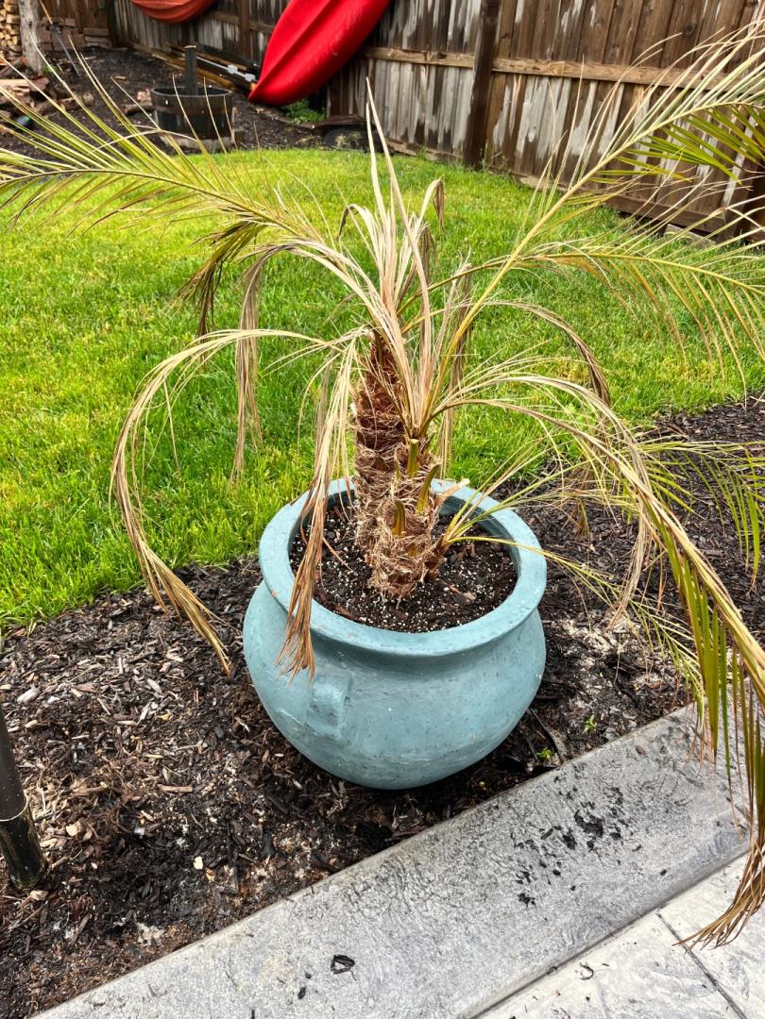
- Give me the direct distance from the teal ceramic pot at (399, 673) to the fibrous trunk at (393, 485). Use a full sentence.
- The teal ceramic pot at (399, 673) and the fibrous trunk at (393, 485) sit about 1.0 ft from each other.
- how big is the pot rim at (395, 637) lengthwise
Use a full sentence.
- Physically, the pot rim at (395, 637) is about 1.5 ft in length.
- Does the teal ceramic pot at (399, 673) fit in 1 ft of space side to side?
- No
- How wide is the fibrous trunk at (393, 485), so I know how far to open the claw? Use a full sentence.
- The physical width of the fibrous trunk at (393, 485) comes out to 0.4 ft.
